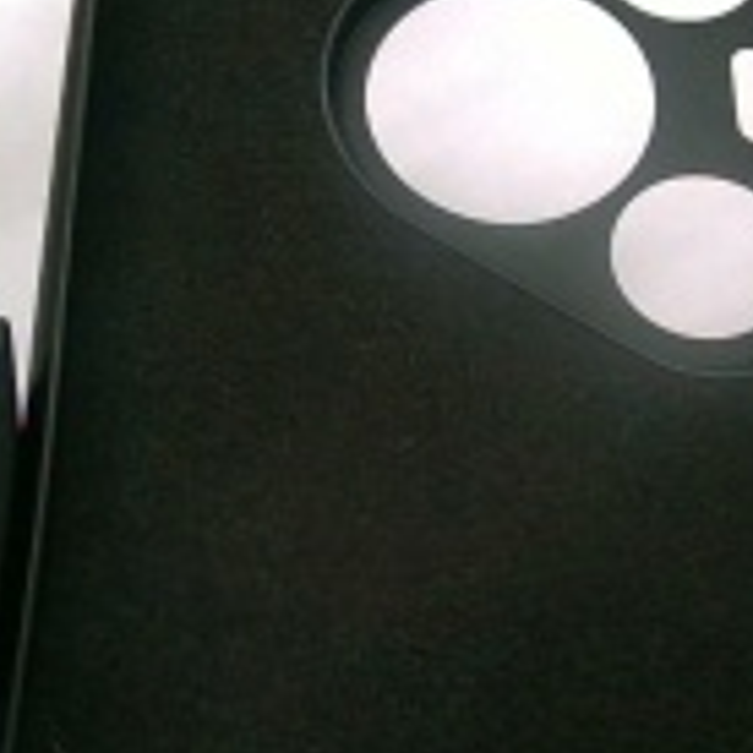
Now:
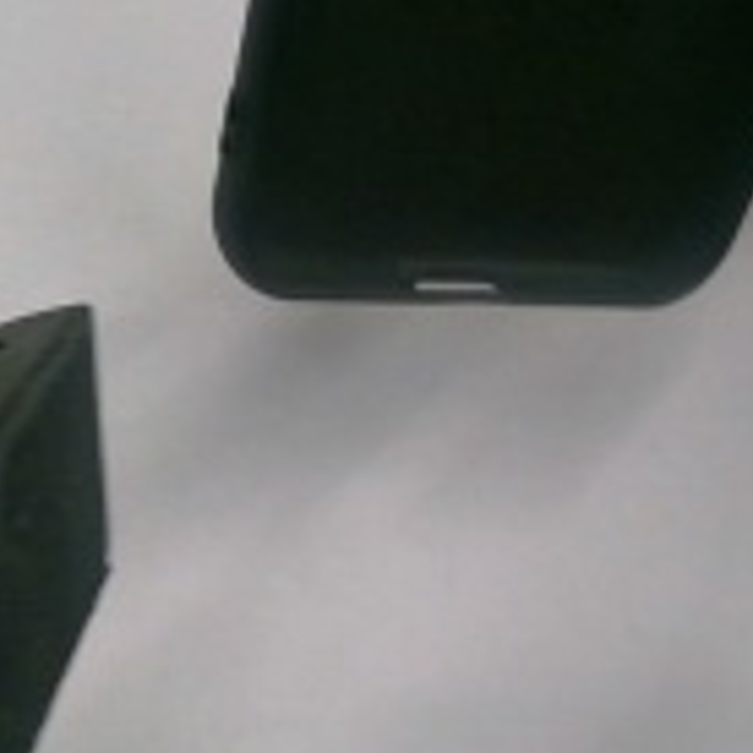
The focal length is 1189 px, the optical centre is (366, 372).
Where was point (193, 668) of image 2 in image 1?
out of view
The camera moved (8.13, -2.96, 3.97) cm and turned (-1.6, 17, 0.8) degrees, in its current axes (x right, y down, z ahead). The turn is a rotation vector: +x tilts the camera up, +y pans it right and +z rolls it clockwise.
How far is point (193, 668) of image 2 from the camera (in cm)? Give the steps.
Match in image 1: out of view, so can't triangulate
Depth ≈ 17.3 cm
